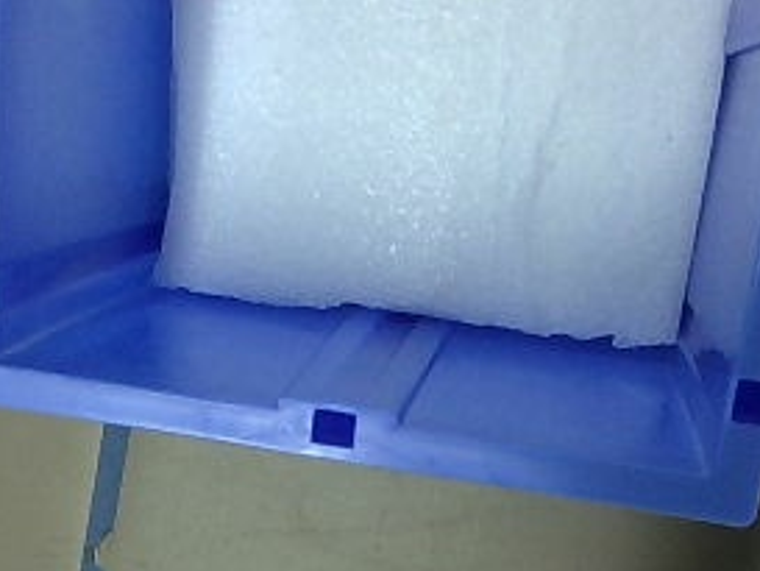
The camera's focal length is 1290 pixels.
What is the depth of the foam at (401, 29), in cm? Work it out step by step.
True size ≈ 16.4 cm
Edge pixels: (176, 7), (721, 62)
Size in the image = √((721 - 176)² + (62 - 7)²) = 548 px
Distance from the camera = focal length × true size / size in the image = 1290 × 16.4 / 548 = 38.6 cm
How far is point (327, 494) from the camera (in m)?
0.46
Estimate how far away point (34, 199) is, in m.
0.34
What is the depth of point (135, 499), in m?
0.48
